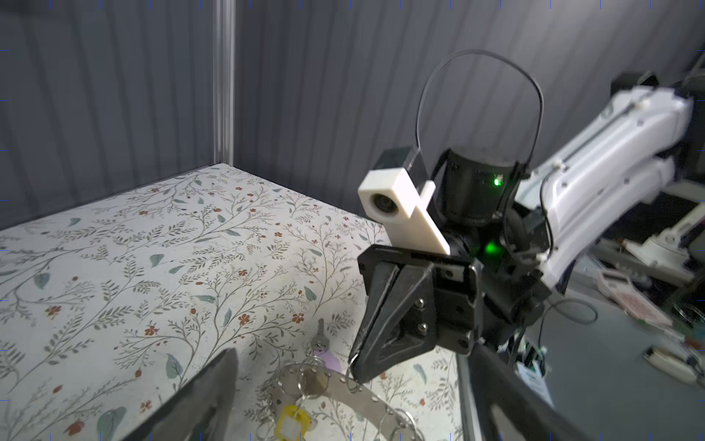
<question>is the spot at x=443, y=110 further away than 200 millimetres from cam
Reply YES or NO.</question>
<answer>YES</answer>
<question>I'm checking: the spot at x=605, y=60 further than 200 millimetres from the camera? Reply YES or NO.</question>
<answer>YES</answer>
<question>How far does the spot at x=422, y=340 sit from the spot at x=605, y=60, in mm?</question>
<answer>656 millimetres</answer>
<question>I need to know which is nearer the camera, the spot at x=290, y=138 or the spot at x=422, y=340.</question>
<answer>the spot at x=422, y=340</answer>
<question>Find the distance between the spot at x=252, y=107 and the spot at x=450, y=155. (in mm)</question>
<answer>671 millimetres</answer>
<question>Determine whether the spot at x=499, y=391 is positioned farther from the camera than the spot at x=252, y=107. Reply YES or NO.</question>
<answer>NO</answer>
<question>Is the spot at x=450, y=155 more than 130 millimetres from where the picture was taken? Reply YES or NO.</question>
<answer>YES</answer>
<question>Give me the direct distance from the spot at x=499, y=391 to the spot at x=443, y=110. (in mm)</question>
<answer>619 millimetres</answer>
